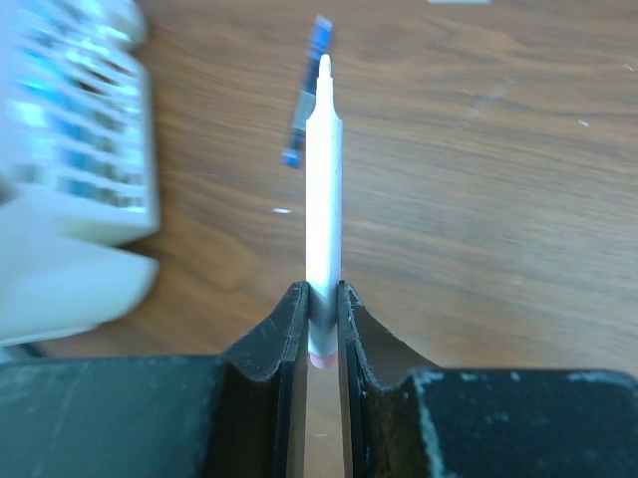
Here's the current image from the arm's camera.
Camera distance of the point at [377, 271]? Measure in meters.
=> about 0.270 meters
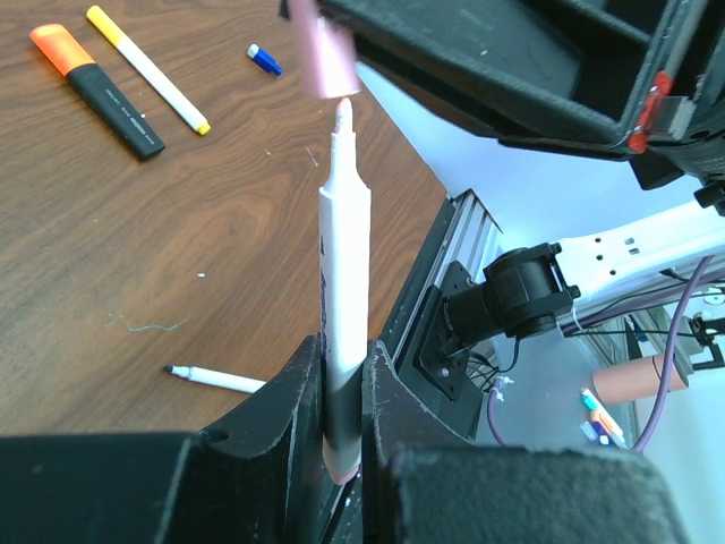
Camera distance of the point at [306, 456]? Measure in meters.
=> about 0.088 meters
